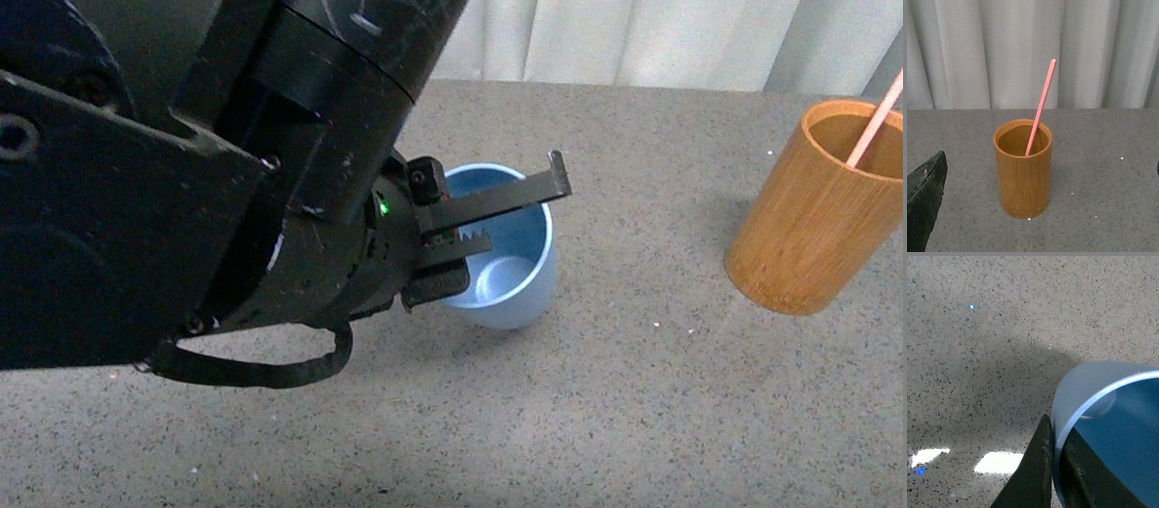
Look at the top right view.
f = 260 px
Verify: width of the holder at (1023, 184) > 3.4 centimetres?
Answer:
yep
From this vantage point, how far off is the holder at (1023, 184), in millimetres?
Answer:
about 343 millimetres
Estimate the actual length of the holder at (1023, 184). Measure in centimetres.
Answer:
about 14.6 centimetres
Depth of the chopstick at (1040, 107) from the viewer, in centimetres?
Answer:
about 36.8 centimetres
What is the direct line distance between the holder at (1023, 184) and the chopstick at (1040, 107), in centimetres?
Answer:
about 10.9 centimetres
